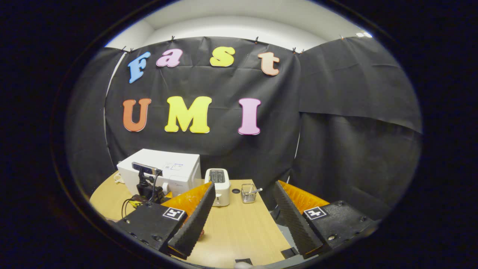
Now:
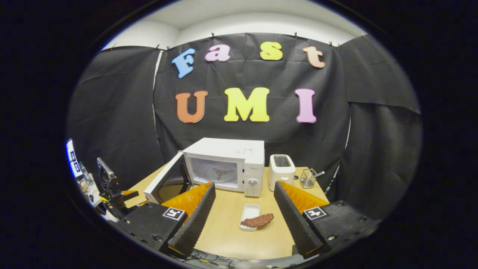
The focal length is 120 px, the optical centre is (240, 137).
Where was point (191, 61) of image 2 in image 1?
[143, 65]
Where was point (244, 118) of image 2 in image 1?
[184, 129]
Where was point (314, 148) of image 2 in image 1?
[258, 159]
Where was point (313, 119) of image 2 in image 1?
[257, 131]
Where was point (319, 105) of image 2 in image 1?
[265, 116]
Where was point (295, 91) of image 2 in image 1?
[239, 101]
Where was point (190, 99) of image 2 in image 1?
[135, 106]
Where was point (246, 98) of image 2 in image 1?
[187, 107]
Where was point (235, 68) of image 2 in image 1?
[181, 74]
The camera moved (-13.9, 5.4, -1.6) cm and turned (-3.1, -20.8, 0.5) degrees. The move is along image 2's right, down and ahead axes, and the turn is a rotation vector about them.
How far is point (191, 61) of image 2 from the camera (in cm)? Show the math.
Same point in image 1: (143, 65)
Lens distortion: too large to triangulate
Depth: about 80.8 cm
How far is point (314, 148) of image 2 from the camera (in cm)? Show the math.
Same point in image 1: (258, 159)
Lens distortion: too large to triangulate
Depth: about 85.5 cm
